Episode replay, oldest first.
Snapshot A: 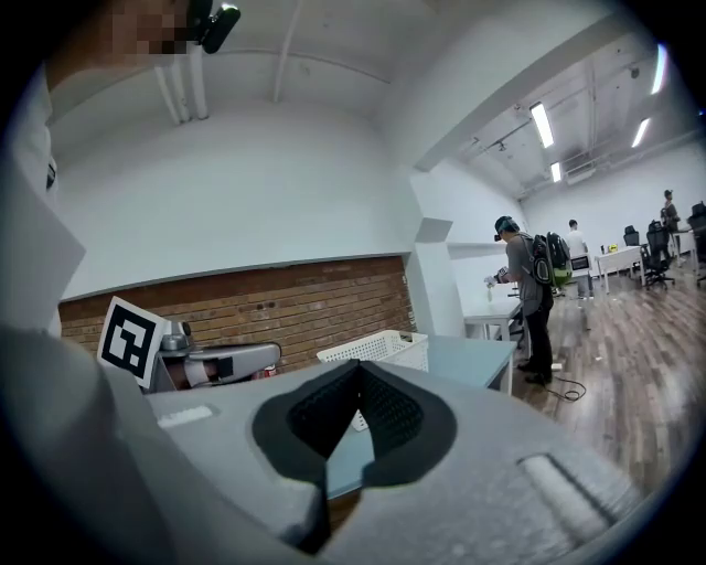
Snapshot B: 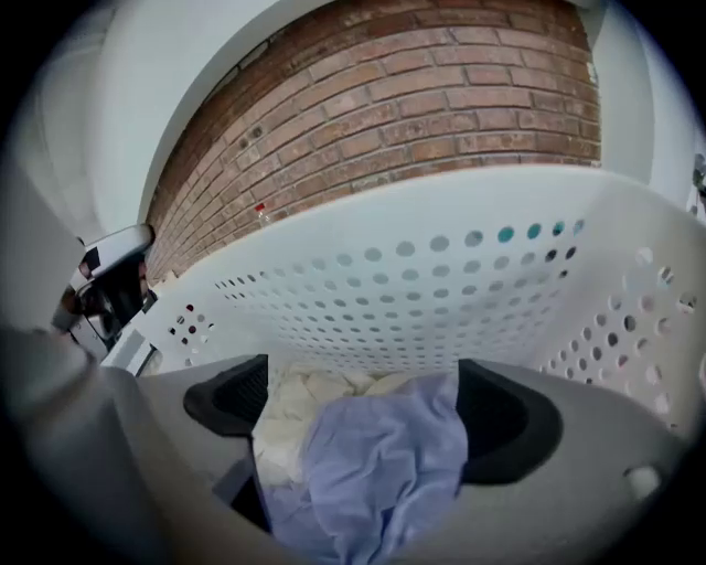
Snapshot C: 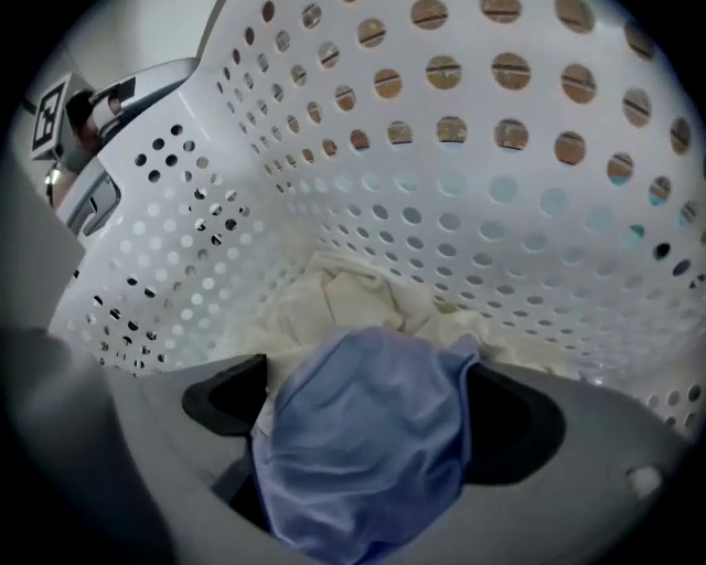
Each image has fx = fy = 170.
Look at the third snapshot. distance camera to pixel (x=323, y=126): 0.06 m
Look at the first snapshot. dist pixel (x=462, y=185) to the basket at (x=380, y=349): 2.60 m
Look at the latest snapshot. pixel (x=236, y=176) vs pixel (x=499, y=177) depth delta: 0.06 m
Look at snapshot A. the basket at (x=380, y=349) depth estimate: 0.72 m
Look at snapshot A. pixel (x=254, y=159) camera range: 0.91 m
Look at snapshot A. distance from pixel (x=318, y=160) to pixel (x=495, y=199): 3.60 m
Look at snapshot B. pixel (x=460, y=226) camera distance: 0.06 m
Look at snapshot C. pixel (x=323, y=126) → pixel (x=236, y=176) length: 0.08 m
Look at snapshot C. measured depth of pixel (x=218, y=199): 0.09 m
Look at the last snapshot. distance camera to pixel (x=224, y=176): 0.09 m
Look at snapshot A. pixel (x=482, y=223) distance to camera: 2.03 m
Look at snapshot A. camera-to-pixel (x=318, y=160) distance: 1.12 m
